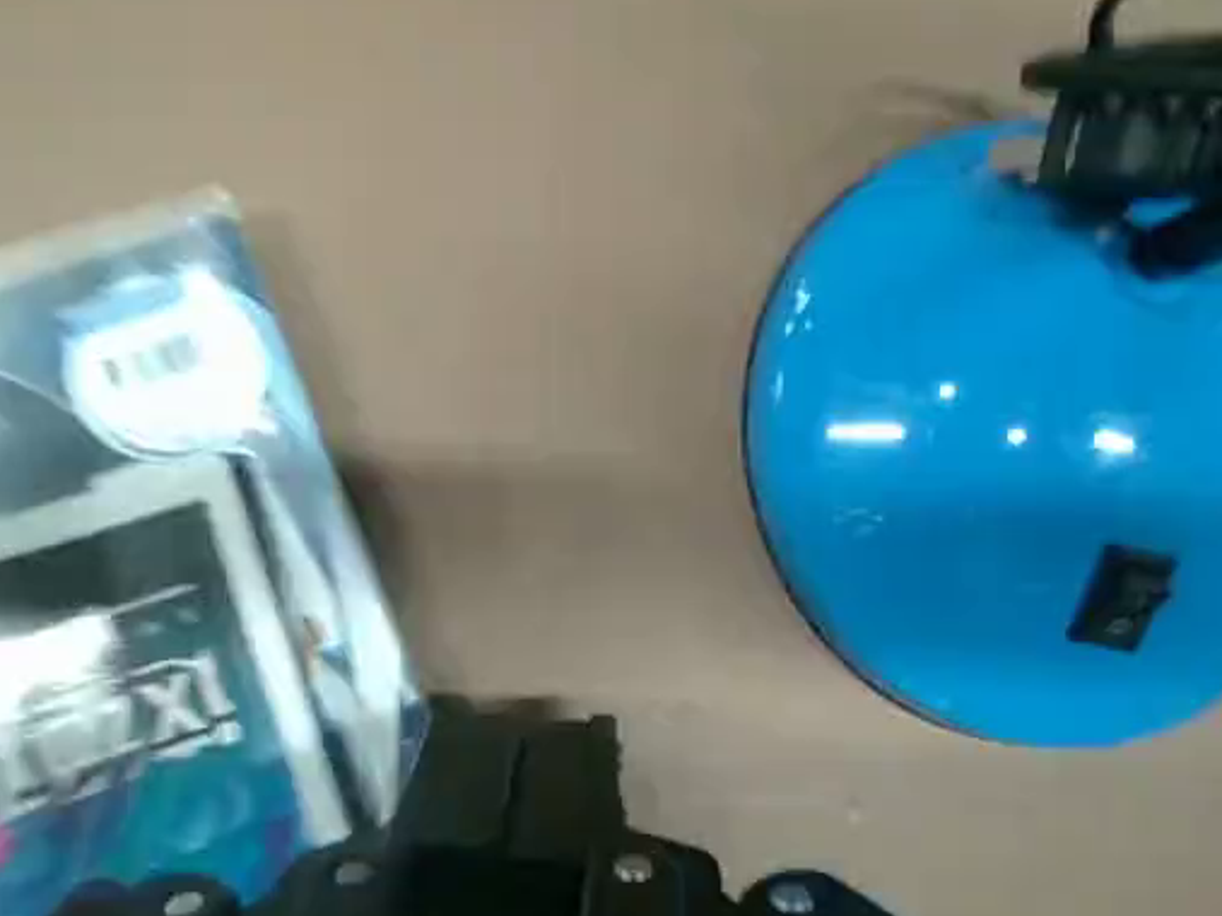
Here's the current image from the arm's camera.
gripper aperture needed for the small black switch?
Something like 0.6 inches.

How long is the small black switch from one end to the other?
Somewhere around 0.8 inches.

